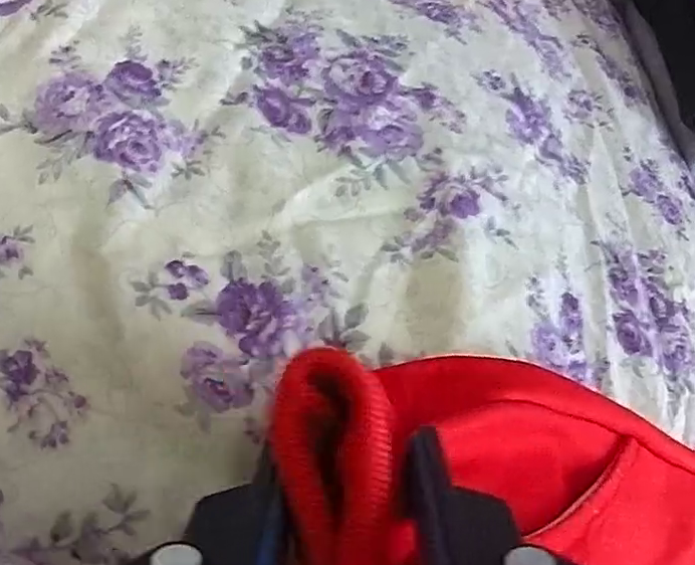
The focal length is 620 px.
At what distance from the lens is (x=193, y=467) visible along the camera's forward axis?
0.385 ft

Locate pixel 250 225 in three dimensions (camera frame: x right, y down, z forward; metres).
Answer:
(-0.025, -0.014, 0.156)

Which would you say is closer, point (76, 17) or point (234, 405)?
point (234, 405)

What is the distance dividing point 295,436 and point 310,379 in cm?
1.3

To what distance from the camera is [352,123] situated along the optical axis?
0.621ft

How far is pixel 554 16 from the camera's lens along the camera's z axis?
34.4 centimetres

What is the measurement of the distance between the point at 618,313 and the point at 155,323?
6.78 inches

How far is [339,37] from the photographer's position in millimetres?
212

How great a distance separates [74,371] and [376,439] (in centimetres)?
6.3

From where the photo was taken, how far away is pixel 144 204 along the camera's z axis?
14.5 centimetres

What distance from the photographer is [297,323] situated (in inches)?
5.74

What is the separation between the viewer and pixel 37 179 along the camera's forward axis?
0.443 feet

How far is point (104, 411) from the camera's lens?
0.12m

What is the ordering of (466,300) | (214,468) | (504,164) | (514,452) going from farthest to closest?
(504,164)
(466,300)
(514,452)
(214,468)

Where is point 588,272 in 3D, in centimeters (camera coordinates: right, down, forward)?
(9.0, -0.4, 21.9)

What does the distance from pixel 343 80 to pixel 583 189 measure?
0.12 meters

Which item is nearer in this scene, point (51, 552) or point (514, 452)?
point (51, 552)

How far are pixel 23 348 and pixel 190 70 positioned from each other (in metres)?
0.10

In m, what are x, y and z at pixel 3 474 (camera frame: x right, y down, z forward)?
(-0.066, 0.036, 0.101)

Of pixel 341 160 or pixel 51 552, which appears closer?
pixel 51 552

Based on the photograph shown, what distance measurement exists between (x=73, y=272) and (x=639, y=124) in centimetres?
31.9

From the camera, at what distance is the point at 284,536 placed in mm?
93

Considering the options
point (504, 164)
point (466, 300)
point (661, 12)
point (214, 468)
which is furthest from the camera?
point (661, 12)
